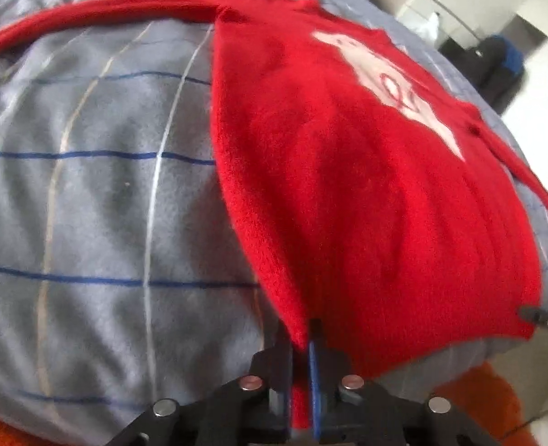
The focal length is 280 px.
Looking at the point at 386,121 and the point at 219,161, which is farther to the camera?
the point at 386,121

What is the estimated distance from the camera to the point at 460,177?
17.1 centimetres

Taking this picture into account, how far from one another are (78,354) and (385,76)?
29.3cm

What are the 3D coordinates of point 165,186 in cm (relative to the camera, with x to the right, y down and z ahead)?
(-4.0, -1.4, 9.9)

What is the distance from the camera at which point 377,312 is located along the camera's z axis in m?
0.116

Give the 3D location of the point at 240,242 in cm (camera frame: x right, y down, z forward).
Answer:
(-1.2, 0.7, 9.8)

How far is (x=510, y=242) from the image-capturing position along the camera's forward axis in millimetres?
179

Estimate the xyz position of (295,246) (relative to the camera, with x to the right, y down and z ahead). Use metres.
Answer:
(0.008, 0.009, 0.106)

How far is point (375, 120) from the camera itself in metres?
0.159

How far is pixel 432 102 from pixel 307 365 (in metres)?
0.289

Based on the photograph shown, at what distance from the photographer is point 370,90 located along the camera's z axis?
0.181 m

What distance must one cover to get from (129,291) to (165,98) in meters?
0.085

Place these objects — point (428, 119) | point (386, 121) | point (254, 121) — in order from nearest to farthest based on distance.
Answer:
1. point (254, 121)
2. point (386, 121)
3. point (428, 119)

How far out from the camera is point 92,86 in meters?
0.105

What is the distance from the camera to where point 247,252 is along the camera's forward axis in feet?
0.318

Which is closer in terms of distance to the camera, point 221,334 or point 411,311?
point 221,334

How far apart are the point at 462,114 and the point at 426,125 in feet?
0.572

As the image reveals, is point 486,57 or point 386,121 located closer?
point 386,121

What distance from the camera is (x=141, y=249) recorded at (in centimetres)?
9.0

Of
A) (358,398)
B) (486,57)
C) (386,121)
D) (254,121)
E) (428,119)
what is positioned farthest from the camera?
(486,57)

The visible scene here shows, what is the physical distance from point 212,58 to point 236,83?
0.030 metres

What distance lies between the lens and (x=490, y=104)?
1441 millimetres

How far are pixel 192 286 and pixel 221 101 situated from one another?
0.262ft
